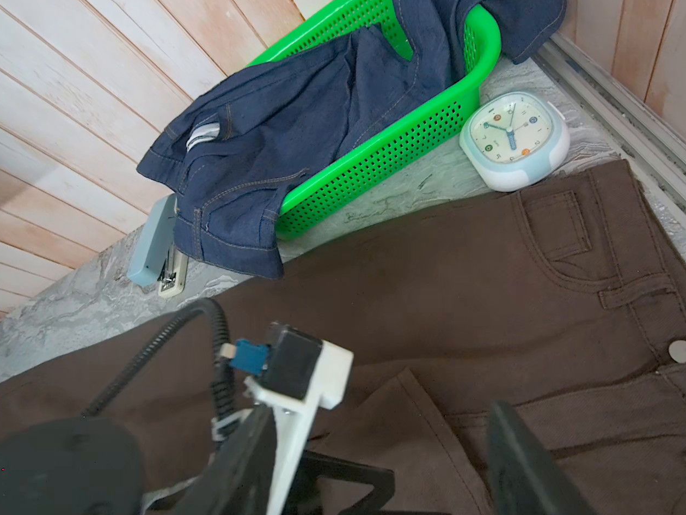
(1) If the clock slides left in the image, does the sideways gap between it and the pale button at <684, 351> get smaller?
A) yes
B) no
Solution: B)
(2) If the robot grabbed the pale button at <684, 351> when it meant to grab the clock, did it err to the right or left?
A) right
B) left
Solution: A)
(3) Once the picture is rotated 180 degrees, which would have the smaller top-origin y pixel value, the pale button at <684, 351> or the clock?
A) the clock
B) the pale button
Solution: B)
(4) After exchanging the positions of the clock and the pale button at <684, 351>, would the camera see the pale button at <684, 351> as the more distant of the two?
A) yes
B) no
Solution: A)
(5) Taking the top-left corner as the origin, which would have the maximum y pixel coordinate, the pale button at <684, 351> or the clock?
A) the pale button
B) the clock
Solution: A)
